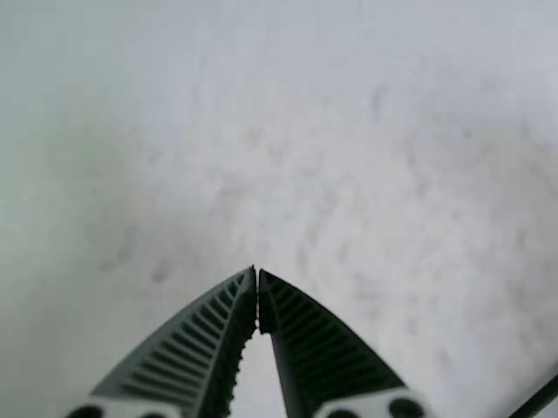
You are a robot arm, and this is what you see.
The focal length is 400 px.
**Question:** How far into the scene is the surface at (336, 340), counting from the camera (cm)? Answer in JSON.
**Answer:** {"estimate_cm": 9.6}

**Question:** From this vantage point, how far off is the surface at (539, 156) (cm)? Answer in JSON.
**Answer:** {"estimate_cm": 16.5}

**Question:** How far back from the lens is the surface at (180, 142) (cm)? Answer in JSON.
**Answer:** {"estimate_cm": 18.2}

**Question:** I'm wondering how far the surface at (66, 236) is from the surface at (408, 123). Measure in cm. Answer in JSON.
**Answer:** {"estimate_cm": 15.9}

